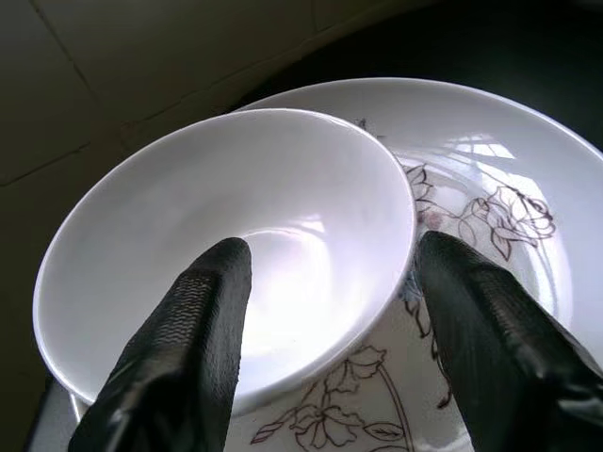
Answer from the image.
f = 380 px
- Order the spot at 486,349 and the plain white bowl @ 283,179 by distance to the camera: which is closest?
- The spot at 486,349
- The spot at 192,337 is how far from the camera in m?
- 0.062 m
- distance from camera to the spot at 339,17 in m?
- 0.338 m
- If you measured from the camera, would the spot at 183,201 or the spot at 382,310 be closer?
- The spot at 382,310
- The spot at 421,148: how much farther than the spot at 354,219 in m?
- 0.039 m
